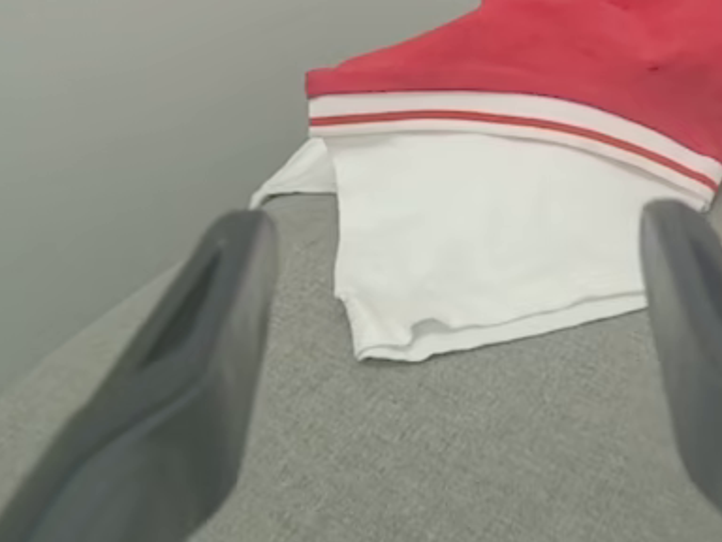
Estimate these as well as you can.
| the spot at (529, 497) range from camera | 10 in |
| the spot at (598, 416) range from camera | 11 in |
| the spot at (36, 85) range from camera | 21 in |
